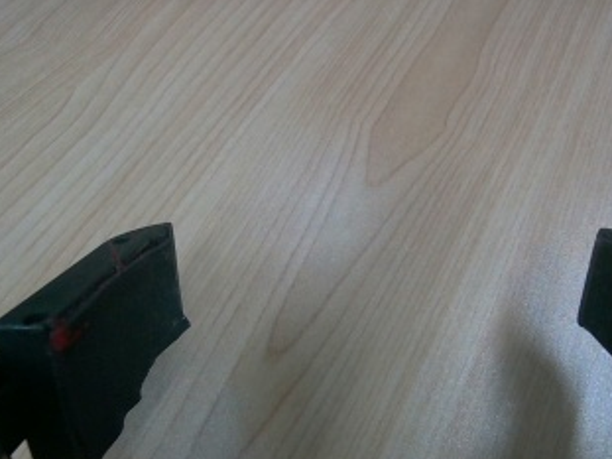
How far is the spot at pixel (304,347) from me, looking through this camera? I need it in millimetres. Answer in JSON.
Answer: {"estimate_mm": 113}
Say which is more distant from the camera: the spot at pixel (18,26) or the spot at pixel (605,158). Answer in JSON.
Answer: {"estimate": "spot at pixel (18,26)"}
What distance separates the spot at pixel (0,154) from the spot at pixel (18,26)? I need it in millimetres. Answer in JSON.
Answer: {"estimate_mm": 83}
